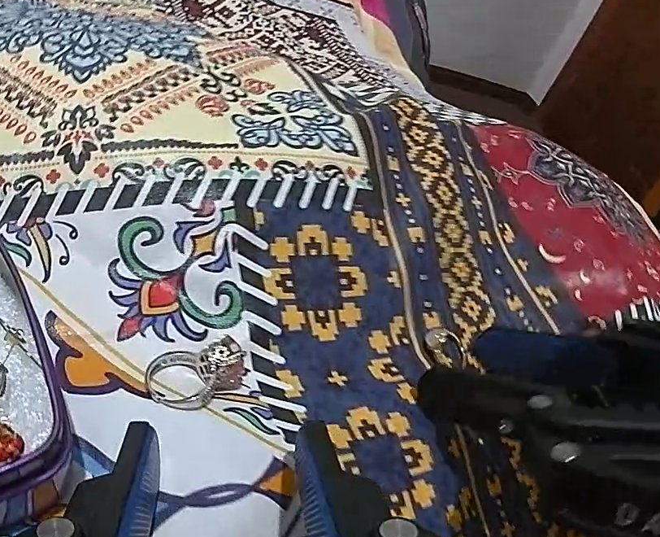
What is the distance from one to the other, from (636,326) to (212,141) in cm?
18.2

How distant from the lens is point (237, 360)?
15.4 centimetres

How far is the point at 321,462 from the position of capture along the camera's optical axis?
0.320 ft

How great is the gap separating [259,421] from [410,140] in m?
0.155

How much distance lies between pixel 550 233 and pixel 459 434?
12.7 centimetres

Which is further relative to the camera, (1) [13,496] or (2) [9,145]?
(2) [9,145]

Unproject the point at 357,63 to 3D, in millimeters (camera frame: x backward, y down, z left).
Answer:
(-519, -224, -37)

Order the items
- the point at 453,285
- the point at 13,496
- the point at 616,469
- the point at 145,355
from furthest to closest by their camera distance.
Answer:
the point at 453,285 > the point at 145,355 > the point at 616,469 > the point at 13,496

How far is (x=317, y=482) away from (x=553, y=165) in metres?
0.256

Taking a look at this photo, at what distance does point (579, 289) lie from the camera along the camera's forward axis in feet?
0.724

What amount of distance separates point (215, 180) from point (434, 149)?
116 millimetres

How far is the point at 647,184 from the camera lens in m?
1.496

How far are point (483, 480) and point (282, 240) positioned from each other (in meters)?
0.114

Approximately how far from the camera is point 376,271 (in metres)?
0.195

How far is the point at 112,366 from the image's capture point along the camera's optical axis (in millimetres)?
131

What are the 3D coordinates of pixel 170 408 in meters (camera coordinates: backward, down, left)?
(-0.130, 0.039, 0.044)

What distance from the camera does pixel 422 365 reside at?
0.187 meters

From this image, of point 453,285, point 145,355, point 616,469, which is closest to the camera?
point 616,469

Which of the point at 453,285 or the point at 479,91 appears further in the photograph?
the point at 479,91

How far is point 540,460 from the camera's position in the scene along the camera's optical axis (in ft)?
0.379

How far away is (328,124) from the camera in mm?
207

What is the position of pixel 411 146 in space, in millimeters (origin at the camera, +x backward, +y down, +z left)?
(-235, -59, -41)

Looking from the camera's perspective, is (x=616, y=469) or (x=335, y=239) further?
(x=335, y=239)
